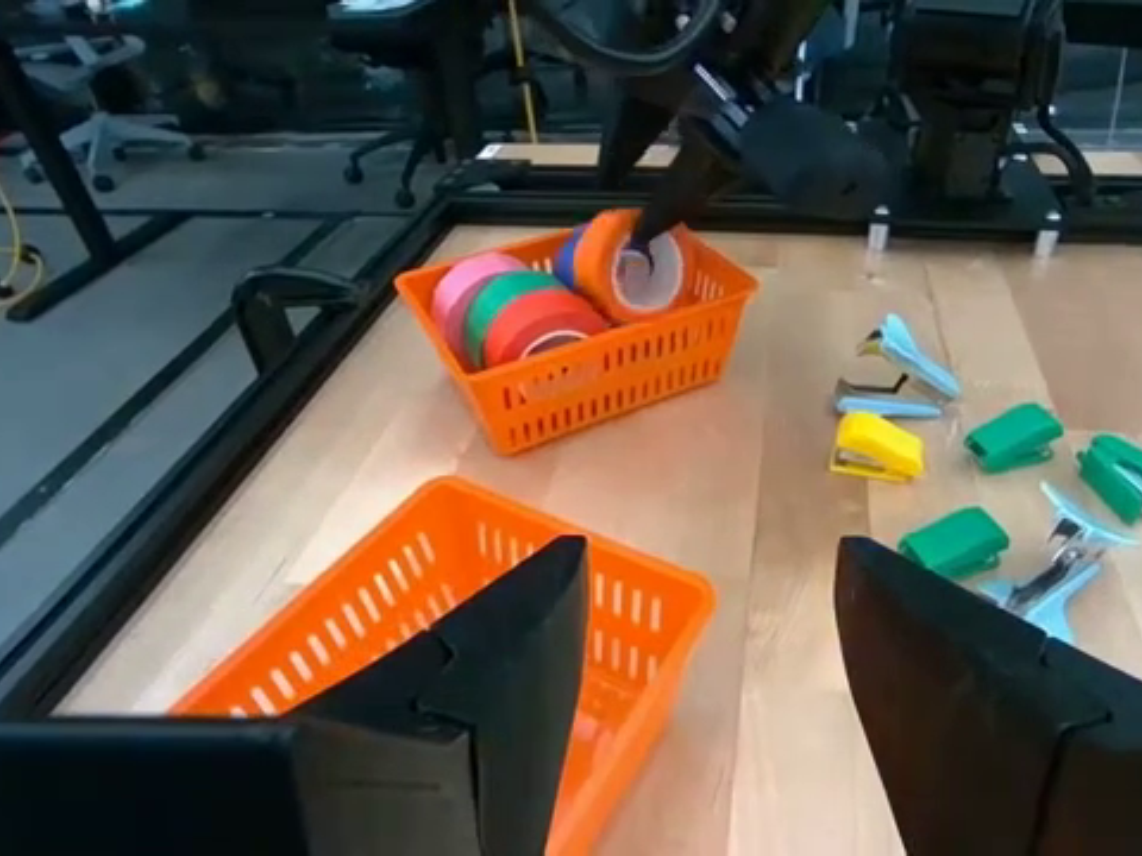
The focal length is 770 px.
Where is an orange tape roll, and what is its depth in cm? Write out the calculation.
Location: (638, 284)
Edges: (574, 266), (693, 266)
Apparent size = 693 - 574 = 119 px
True size ≈ 6.1 cm
Depth = focal length · true size / apparent size = 770 · 6.1 / 119 = 39.5 cm
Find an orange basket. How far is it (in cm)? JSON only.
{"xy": [457, 533], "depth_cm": 27.6}
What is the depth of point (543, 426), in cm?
36.2
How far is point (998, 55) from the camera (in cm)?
44.2
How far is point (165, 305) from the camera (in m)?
2.280
